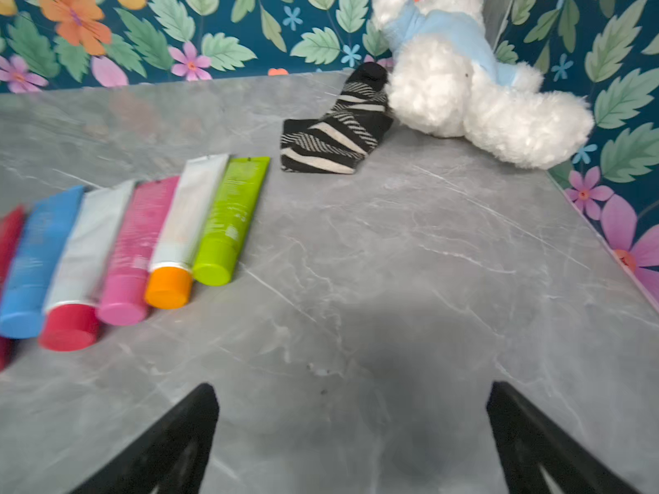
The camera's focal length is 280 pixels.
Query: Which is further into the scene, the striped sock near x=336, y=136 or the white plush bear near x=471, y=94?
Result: The striped sock
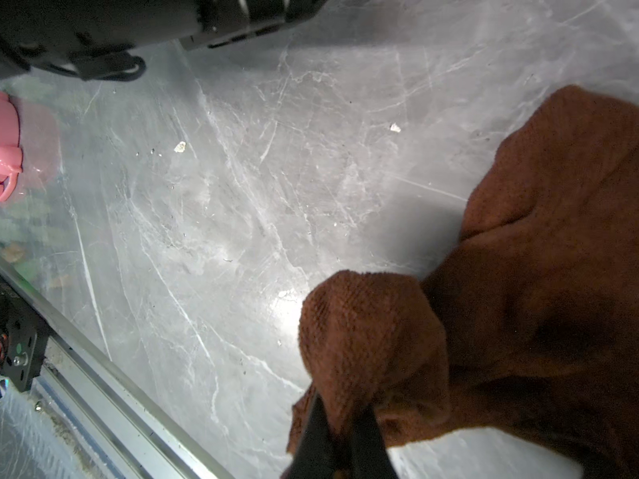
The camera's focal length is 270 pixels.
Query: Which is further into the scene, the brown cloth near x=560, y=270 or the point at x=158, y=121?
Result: The point at x=158, y=121
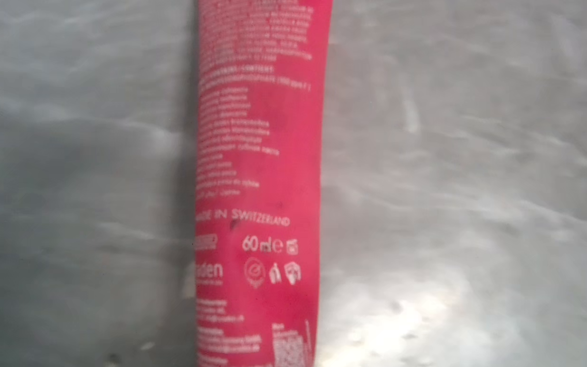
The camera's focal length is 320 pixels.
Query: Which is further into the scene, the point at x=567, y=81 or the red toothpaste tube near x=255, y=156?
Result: The point at x=567, y=81
